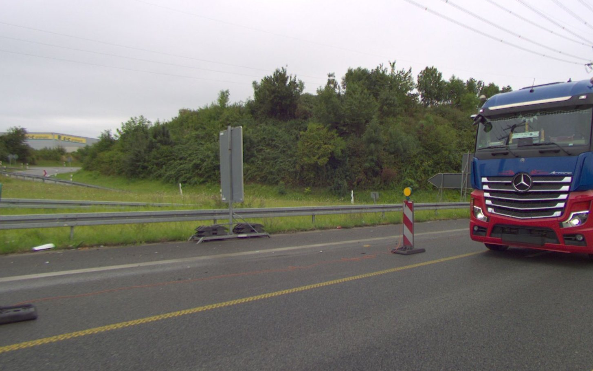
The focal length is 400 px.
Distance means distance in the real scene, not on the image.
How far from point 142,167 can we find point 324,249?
43.3 m

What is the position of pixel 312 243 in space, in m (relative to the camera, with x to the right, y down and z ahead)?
(0.39, 1.42, 10.33)

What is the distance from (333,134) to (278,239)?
30.7 metres

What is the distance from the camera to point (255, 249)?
365 inches

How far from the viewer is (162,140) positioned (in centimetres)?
4932

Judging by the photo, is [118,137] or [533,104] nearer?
[533,104]

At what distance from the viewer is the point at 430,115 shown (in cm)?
4546

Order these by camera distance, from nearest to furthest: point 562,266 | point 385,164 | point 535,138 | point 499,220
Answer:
point 562,266
point 499,220
point 535,138
point 385,164

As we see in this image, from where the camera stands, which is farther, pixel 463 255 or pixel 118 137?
pixel 118 137

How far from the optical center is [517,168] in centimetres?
848

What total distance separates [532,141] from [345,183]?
1159 inches

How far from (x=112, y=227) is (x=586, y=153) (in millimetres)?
12636

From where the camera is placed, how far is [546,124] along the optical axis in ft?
32.7

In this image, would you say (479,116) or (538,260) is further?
(479,116)

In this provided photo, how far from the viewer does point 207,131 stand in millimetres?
49799

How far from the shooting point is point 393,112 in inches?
1901

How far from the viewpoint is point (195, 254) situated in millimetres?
8676

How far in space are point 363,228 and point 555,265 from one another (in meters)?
6.98

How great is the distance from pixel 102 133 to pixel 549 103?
62699 millimetres

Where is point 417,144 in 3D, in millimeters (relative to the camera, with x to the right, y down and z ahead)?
(12510, -4051, 41942)

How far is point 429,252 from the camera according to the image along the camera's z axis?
919cm

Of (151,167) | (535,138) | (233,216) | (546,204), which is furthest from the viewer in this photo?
(151,167)

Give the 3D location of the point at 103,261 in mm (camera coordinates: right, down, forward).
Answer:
(-3757, 1416, 7829)
